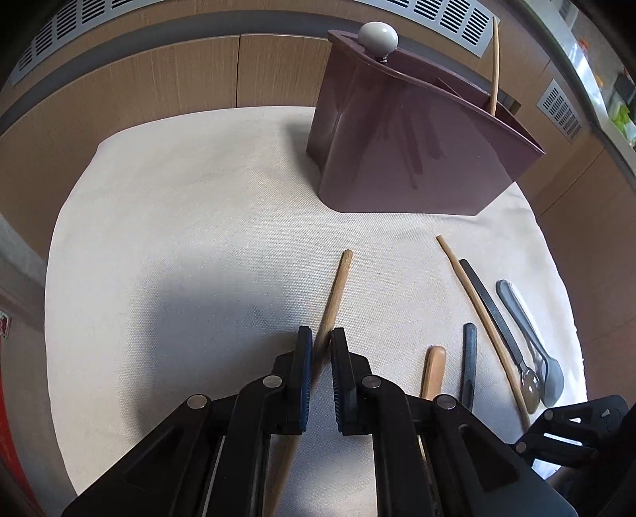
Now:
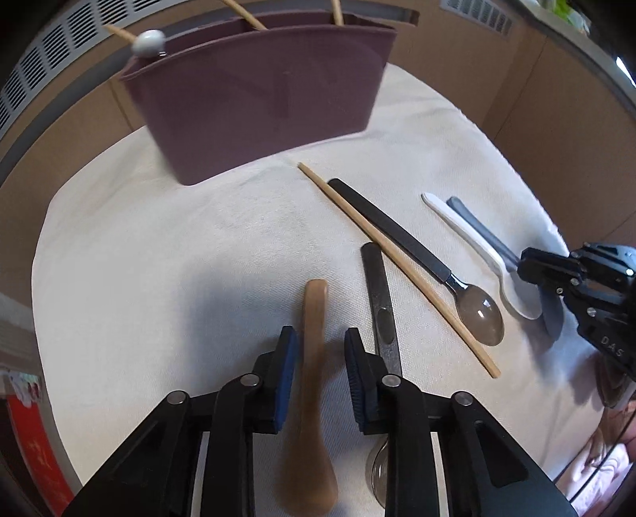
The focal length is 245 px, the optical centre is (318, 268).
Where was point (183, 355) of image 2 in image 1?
hidden
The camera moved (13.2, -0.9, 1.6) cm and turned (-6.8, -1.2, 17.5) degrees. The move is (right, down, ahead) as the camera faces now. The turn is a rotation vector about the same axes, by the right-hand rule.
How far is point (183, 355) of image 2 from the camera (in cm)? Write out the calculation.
In image 1: hidden, so can't triangulate
Estimated depth ≈ 11.9 cm
